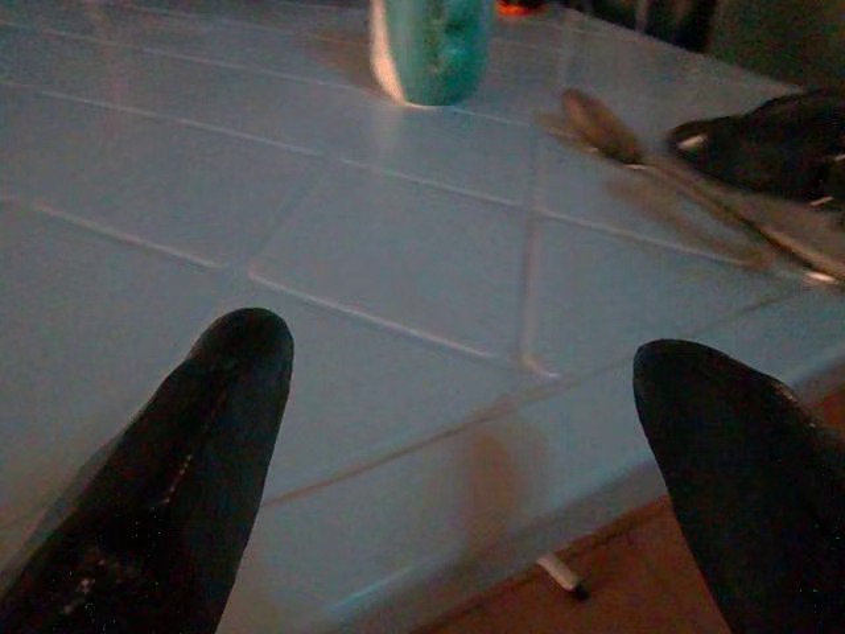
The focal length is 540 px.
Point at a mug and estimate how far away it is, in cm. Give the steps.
Pixel: (431, 48)
Edge pixels: (370, 53), (486, 53)
Span in the image = 486 - 370 = 116 px
Real span ≈ 7.2 cm
Depth = focal length * real span / span in the image = 540 * 7.2 / 116 = 33.5 cm
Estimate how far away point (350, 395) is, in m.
0.15
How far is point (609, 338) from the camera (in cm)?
18.3
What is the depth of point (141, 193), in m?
0.23
